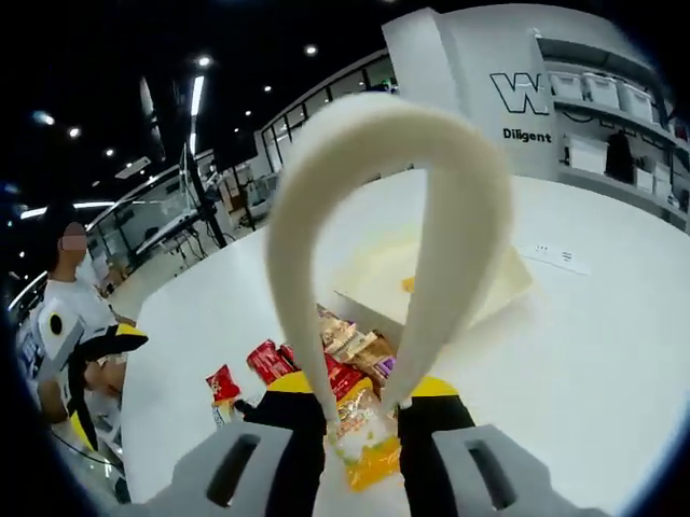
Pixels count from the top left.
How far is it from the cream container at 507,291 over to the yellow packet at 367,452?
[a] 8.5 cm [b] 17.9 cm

[b] 17.9 cm

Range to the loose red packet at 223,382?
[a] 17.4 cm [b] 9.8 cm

[a] 17.4 cm

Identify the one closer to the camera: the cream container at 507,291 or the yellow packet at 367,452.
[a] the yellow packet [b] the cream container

[a] the yellow packet

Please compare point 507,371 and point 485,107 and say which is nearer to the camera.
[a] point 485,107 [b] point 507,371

[b] point 507,371

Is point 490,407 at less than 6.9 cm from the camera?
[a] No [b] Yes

[a] No

